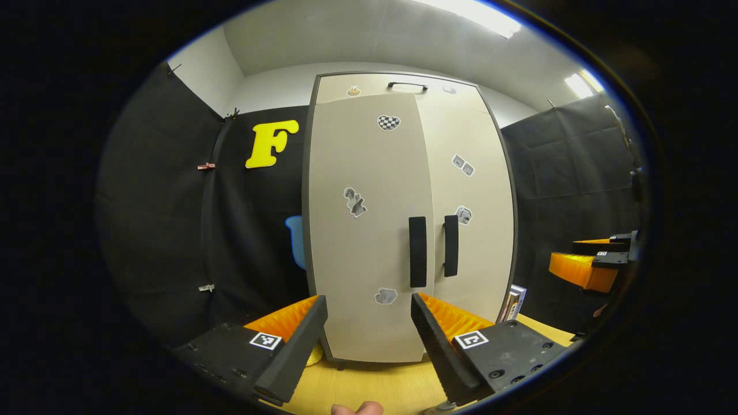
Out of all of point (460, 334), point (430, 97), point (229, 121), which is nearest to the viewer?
point (460, 334)

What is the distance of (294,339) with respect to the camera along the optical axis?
7.4 centimetres

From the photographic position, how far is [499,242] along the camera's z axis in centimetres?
40.4

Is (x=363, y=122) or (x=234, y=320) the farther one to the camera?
(x=234, y=320)

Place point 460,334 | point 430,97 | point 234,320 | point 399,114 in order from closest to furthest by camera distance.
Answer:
1. point 460,334
2. point 399,114
3. point 430,97
4. point 234,320

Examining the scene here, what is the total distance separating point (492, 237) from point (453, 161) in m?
0.249

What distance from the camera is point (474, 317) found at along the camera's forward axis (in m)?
0.090

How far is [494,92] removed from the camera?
121.5 cm

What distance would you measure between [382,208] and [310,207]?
0.543 ft

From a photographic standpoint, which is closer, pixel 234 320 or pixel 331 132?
pixel 331 132

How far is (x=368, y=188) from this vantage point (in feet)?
1.288

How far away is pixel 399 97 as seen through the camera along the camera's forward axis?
1.231ft

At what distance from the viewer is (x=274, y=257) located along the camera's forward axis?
892mm

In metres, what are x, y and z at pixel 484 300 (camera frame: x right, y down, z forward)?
(0.332, 0.294, 0.391)

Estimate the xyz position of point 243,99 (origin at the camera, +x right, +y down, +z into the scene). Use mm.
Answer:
(-992, -993, 934)

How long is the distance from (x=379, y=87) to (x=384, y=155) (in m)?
0.305

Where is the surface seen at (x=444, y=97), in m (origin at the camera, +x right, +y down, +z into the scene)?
(0.245, -0.415, 0.452)

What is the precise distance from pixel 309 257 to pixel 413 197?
276mm

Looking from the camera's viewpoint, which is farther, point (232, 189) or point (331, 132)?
point (232, 189)

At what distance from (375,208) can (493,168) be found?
367mm

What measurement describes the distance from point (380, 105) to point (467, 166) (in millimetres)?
284

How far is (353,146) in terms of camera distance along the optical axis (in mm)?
406

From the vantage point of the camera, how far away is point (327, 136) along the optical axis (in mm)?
421
